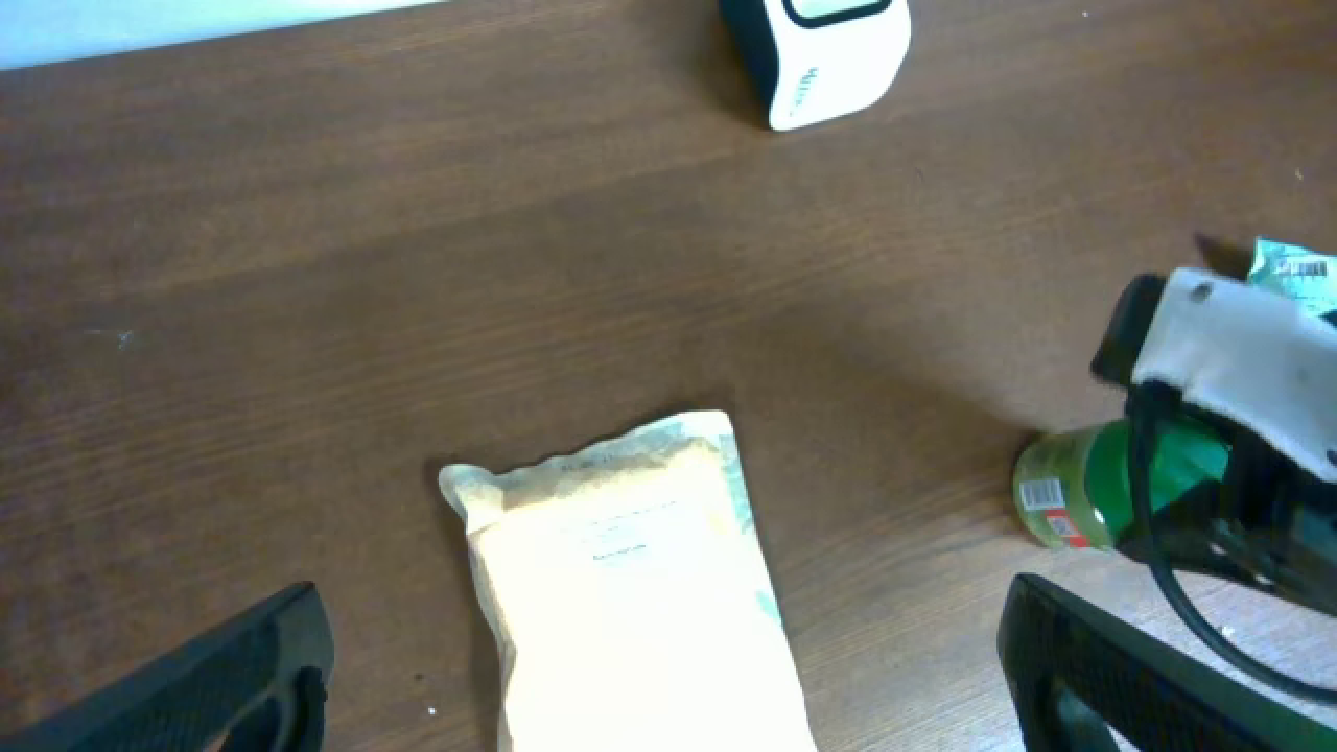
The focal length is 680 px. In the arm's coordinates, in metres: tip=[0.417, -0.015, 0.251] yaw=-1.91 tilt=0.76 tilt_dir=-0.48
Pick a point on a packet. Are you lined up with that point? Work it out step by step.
Packet: pixel (619, 565)
Spot straight below the gripper: (599, 592)
Offset right in the image ~ 0.008 m
Offset up in the image ~ 0.012 m
Image right, in the arm's axes = (cos(yaw), sin(yaw)) = (cos(-1.91), sin(-1.91)) = (-0.333, -0.943)
Image up, in the arm's axes = (-sin(yaw), cos(yaw)) = (0.943, -0.333)
Move = offset right * image right + offset up * image up = 0.008 * (-0.333, -0.943) + 0.012 * (0.943, -0.333) = (0.009, -0.012) m
Target = tip + move = (0.417, -0.015) + (0.009, -0.012) = (0.426, -0.027) m
Length of the move = sqrt(0.009**2 + (-0.012)**2) = 0.015 m
Lined up (within 0.02 m)? 0.015 < 0.02, so yes
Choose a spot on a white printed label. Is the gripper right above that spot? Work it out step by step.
White printed label: pixel (1041, 491)
Spot straight below the gripper: (599, 592)
Offset right in the image ~ 0.233 m
Offset up in the image ~ 0.052 m
Image right, in the arm's axes = (cos(yaw), sin(yaw)) = (cos(-1.91), sin(-1.91)) = (-0.333, -0.943)
Image up, in the arm's axes = (-sin(yaw), cos(yaw)) = (0.943, -0.333)
Move = offset right * image right + offset up * image up = 0.233 * (-0.333, -0.943) + 0.052 * (0.943, -0.333) = (-0.029, -0.237) m
Target = tip + move = (0.417, -0.015) + (-0.029, -0.237) = (0.388, -0.252) m
Length of the move = sqrt((-0.029)**2 + (-0.237)**2) = 0.239 m
Lined up (within 0.02 m)? 0.239 >= 0.02, so no
